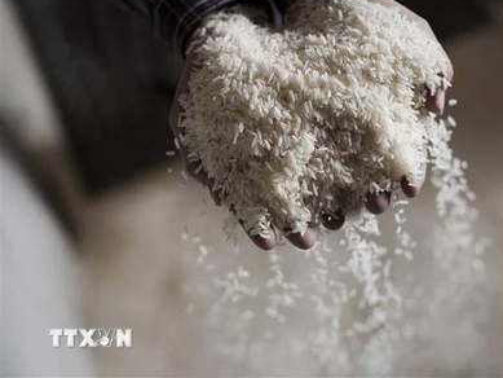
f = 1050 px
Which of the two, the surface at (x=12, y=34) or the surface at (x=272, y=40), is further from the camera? The surface at (x=12, y=34).
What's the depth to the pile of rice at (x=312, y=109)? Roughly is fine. Roughly 63 cm from the viewpoint.
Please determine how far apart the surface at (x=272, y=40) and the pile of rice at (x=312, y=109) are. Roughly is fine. Around 7 cm.
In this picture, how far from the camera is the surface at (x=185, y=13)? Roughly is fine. Approximately 72 cm.
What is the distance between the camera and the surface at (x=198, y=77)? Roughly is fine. Around 67 cm.
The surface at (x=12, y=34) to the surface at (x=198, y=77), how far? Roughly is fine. About 32 cm apart.
